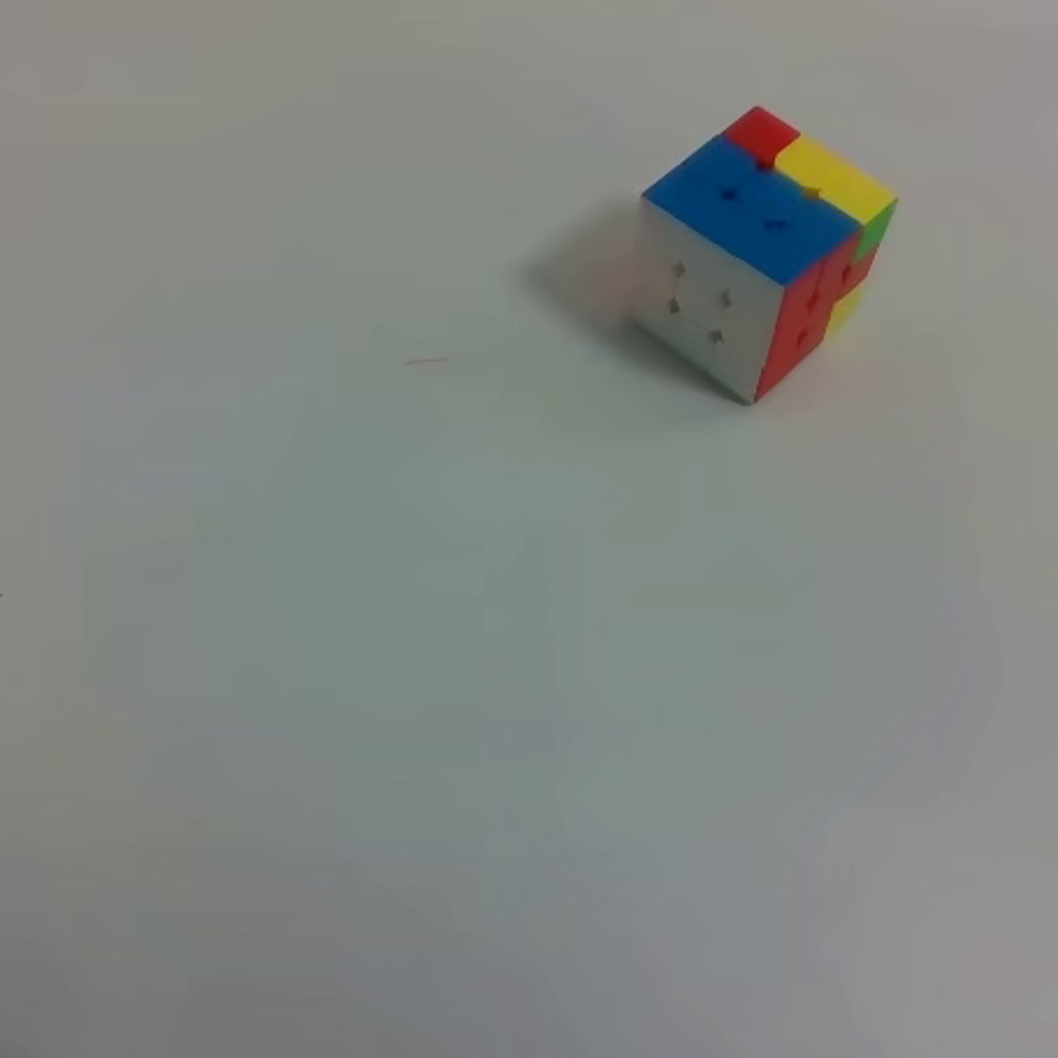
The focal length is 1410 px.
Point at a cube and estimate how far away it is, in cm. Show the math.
Pixel: (759, 233)
Edges: (676, 349), (826, 148)
Span in the image = sqrt((826 - 676)**2 + (349 - 148)**2) = 251 px
Physical span ~ 7.5 cm
Depth = focal length * physical span / span in the image = 1410 * 7.5 / 251 = 42.1 cm
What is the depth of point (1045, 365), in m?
0.461
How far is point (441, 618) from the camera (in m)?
0.404
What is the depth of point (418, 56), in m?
0.531
